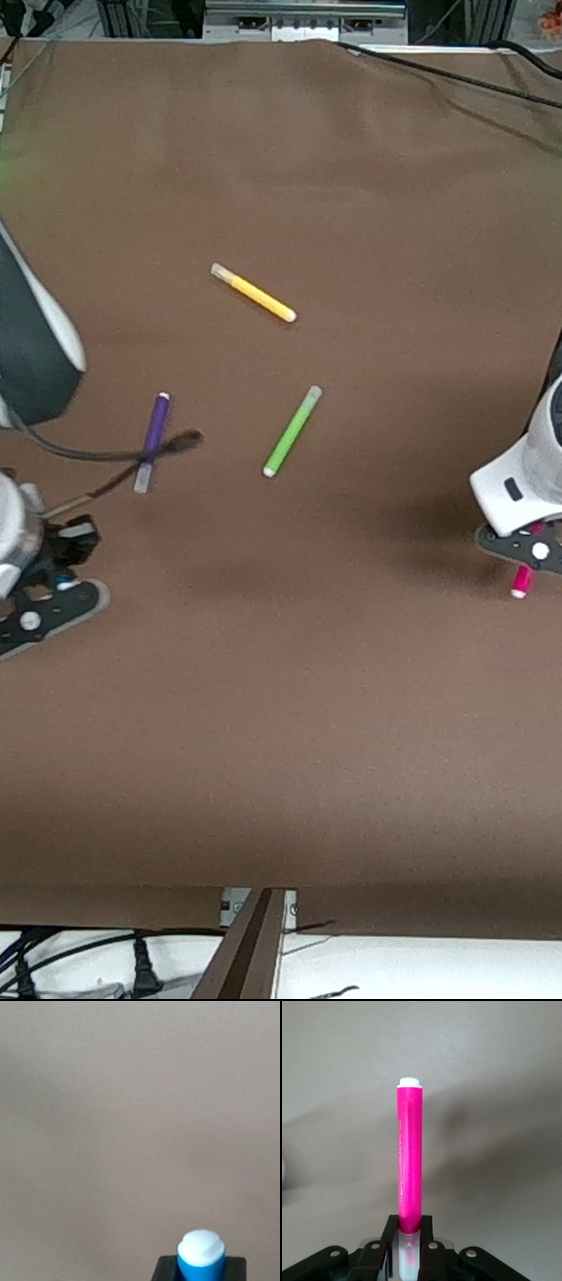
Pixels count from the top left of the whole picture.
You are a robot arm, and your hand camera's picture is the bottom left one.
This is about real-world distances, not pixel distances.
measured distance the point at (211, 1172) to the point at (249, 1007) = 11.6 cm
depth to the point at (6, 1240) = 37.2 cm
depth reading for the point at (249, 1007) = 29.3 cm
